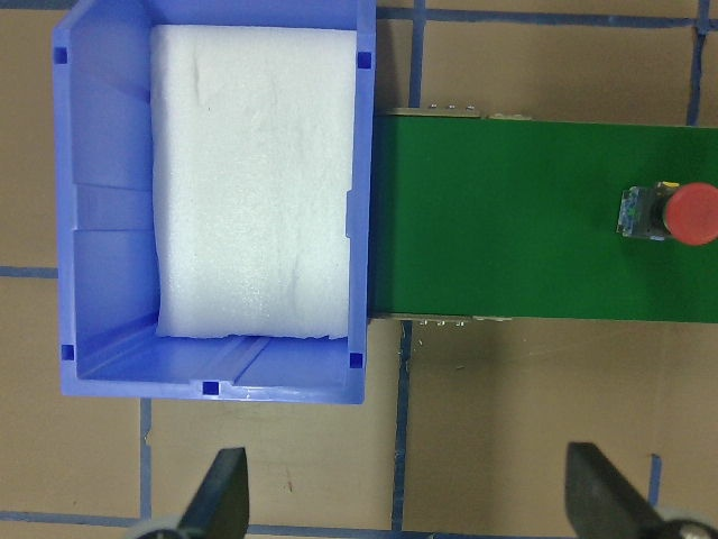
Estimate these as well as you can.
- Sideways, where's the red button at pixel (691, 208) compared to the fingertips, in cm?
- 18.6 centimeters right
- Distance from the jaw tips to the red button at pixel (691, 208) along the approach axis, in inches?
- 6.5 inches
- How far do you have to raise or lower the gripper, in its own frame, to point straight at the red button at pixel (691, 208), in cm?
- 7.8 centimeters up
